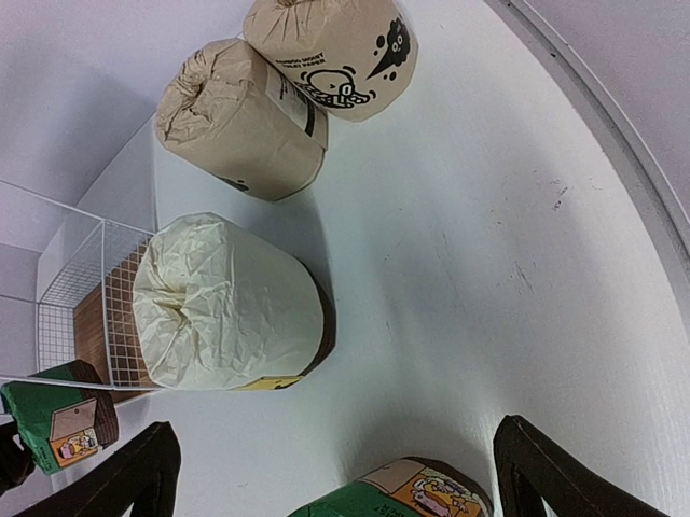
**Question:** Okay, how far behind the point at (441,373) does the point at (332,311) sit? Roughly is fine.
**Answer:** 5 centimetres.

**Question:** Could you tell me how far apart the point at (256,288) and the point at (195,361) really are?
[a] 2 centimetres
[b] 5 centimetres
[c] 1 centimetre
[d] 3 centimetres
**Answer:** [b]

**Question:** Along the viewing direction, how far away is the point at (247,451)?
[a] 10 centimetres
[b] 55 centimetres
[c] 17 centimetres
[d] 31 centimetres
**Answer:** [d]

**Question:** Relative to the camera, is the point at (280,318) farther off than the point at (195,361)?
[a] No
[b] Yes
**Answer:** [b]

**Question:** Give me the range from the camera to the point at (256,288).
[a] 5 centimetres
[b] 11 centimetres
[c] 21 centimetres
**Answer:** [c]

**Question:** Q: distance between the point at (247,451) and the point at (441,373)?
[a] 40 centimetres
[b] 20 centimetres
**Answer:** [b]

